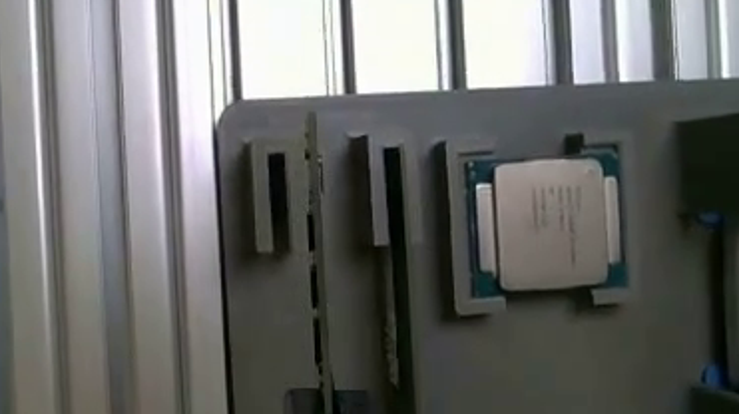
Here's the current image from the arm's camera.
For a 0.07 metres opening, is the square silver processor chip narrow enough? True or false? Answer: true
